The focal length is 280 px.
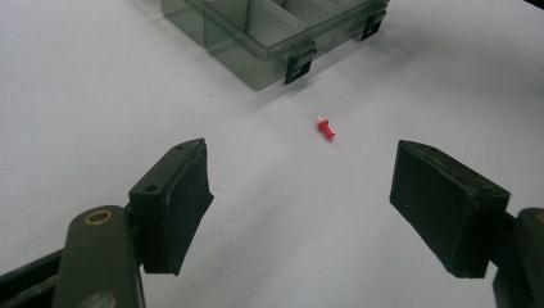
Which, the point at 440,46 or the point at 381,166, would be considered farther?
the point at 440,46

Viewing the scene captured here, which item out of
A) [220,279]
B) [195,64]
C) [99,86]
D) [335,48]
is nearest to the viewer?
[220,279]

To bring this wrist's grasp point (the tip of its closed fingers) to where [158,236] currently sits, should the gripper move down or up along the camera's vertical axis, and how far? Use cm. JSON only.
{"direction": "down", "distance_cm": 1.9}

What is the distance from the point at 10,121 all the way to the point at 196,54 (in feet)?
0.426

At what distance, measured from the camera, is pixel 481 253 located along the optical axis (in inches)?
2.74

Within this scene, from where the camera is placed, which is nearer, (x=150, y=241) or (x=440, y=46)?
(x=150, y=241)

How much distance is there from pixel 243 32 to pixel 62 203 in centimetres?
14.7

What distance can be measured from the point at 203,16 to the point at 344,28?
0.124 m

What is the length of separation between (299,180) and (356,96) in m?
0.102

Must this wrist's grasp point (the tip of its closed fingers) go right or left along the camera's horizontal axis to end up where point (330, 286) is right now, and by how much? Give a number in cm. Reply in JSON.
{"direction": "right", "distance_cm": 2.1}

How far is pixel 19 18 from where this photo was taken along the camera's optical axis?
0.216 metres

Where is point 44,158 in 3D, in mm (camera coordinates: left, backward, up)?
(129, -156, -2)

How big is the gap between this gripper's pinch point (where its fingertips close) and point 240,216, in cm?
6.3

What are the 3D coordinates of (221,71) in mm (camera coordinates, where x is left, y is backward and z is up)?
(41, -223, 67)

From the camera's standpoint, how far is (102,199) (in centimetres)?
14.9

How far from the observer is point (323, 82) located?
239 millimetres

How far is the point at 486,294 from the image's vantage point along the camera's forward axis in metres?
0.158

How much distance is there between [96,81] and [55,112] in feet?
0.114

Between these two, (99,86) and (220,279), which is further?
(99,86)

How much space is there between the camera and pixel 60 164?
6.12 inches

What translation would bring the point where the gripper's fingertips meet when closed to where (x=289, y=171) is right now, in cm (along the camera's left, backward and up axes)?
(-0.1, -6.9, -0.9)

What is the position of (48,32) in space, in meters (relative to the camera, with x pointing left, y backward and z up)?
(0.173, -0.213, 0.094)

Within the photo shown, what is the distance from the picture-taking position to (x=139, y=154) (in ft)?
0.552

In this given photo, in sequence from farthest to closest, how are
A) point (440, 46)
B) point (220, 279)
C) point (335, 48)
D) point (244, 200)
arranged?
point (440, 46)
point (335, 48)
point (244, 200)
point (220, 279)

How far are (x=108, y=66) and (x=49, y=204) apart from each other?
111 millimetres

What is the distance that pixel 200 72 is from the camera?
21.8 centimetres

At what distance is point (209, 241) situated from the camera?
0.147m
